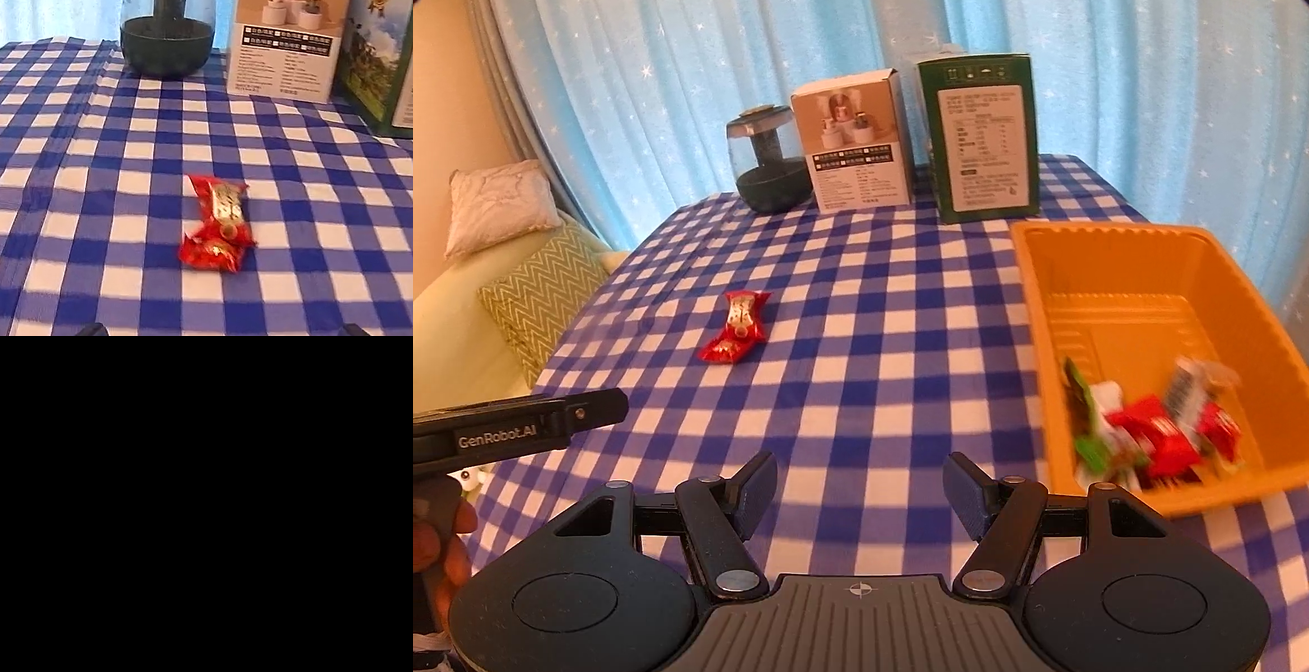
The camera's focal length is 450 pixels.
Find the distance between the white carton at <288, 24> and the camera. Answer in millimetres.
Approximately 525 millimeters.
Would you say the point at <254, 16> sits under 300 millimeters away from the camera? Yes or no?
No.
The point at <349, 115> is further than the point at <77, 289> by how much, in millimetres?
Approximately 259 millimeters.
